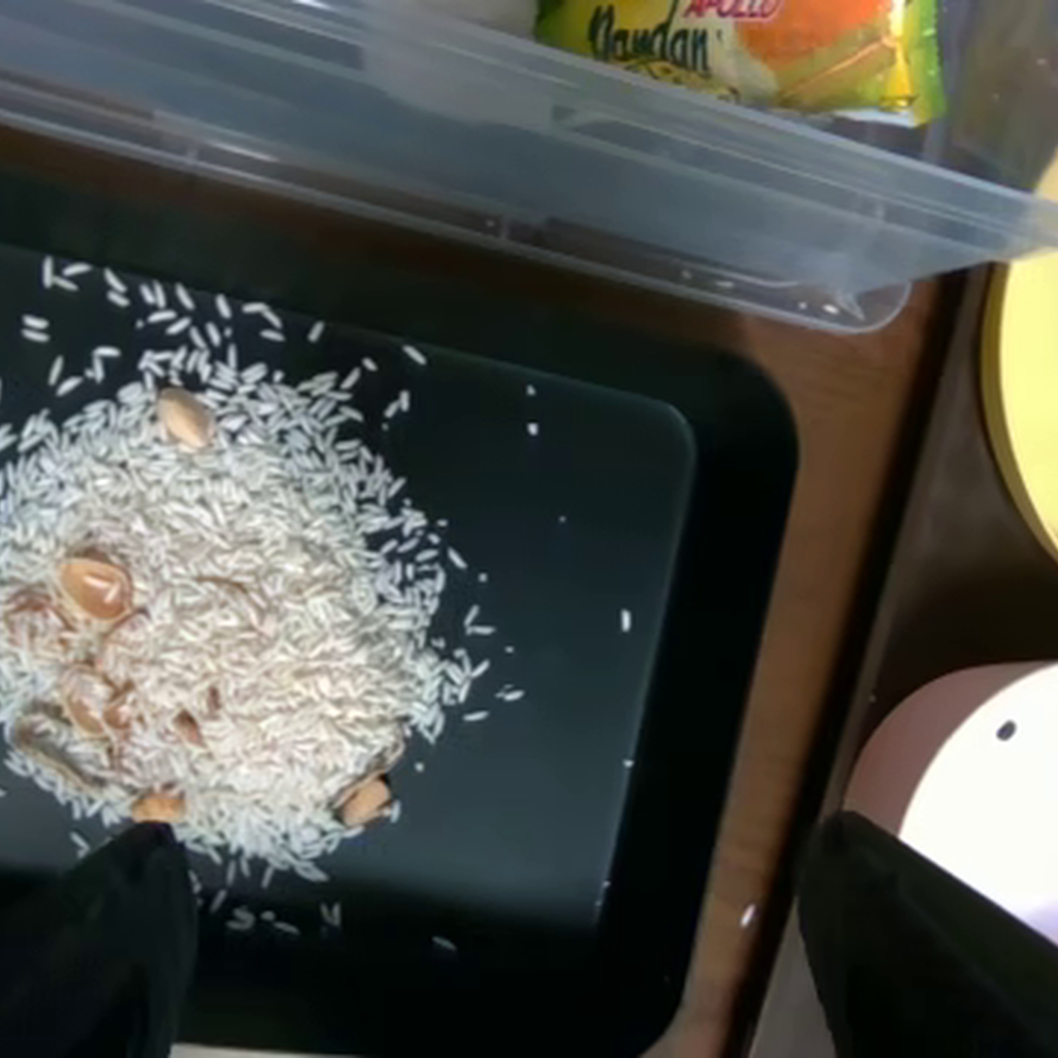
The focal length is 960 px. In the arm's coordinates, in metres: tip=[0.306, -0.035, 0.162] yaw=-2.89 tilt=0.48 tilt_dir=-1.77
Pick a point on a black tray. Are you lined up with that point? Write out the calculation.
Black tray: pixel (656, 589)
Spot straight below the gripper: (346, 636)
Error right in the picture ~ 0.090 m
Error up in the picture ~ 0.012 m
Picture right, in the arm's axes = (cos(yaw), sin(yaw)) = (cos(-2.89), sin(-2.89)) = (-0.969, -0.249)
Picture up, in the arm's axes = (-sin(yaw), cos(yaw)) = (0.249, -0.969)
Move = error right * picture right + error up * picture up = 0.090 * (-0.969, -0.249) + 0.012 * (0.249, -0.969) = (-0.084, -0.034) m
New position = tip + move = (0.306, -0.035) + (-0.084, -0.034) = (0.222, -0.069) m
Length of the move = sqrt((-0.084)**2 + (-0.034)**2) = 0.091 m
Lined up (within 0.02 m)? 0.091 >= 0.02, so no
